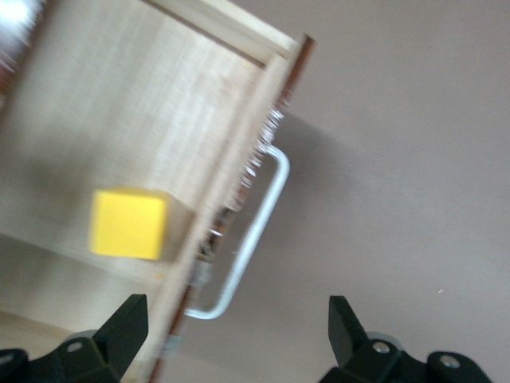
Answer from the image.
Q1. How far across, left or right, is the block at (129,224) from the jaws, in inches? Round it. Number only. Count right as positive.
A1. -3

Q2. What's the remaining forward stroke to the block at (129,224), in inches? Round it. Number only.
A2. 3

